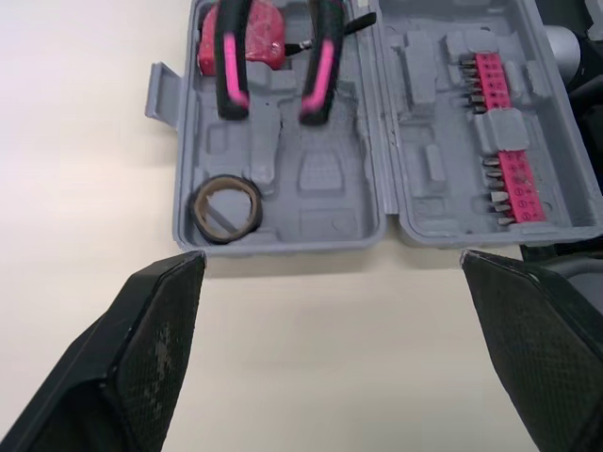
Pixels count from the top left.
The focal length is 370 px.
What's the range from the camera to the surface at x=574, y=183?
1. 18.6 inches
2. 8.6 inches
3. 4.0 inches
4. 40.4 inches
2. 8.6 inches
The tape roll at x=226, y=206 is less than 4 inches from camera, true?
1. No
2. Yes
1. No
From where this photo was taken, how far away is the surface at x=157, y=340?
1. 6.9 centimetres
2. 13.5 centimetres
1. 6.9 centimetres
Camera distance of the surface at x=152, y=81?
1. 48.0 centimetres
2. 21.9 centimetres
2. 21.9 centimetres
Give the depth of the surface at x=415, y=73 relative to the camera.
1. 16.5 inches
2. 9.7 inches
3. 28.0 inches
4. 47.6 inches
2. 9.7 inches
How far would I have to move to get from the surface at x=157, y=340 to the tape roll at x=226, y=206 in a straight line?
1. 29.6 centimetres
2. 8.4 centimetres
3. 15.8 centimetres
3. 15.8 centimetres
